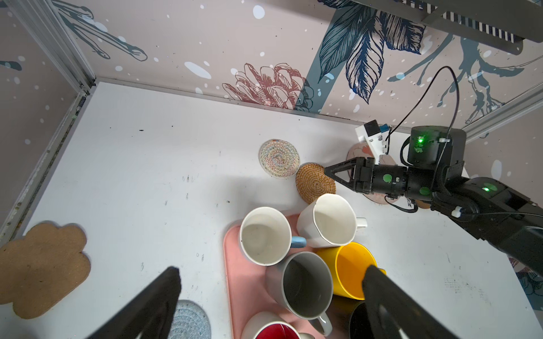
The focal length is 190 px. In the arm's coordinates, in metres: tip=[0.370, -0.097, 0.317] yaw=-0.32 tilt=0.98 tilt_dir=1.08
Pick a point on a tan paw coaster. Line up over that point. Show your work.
Tan paw coaster: at (44, 270)
Where the gripper would land: (228, 276)
Offset right in the picture ≈ -0.280 m
Offset up in the picture ≈ 0.011 m
Picture right, in the arm's axes = (cos(yaw), sin(yaw)) = (cos(-0.32), sin(-0.32)) = (0.949, -0.315)
Picture up, in the arm's axes = (-sin(yaw), cos(yaw)) = (0.315, 0.949)
Move = offset right * picture right + offset up * picture up = -0.280 * (0.949, -0.315) + 0.011 * (0.315, 0.949) = (-0.262, 0.099) m
New position = tip + move = (0.370, -0.097) + (-0.262, 0.099) = (0.108, 0.002) m
Distance to move = sqrt((-0.262)^2 + 0.099^2) = 0.280 m
Lined up already (within 0.02 m)? 0.280 >= 0.02, so no
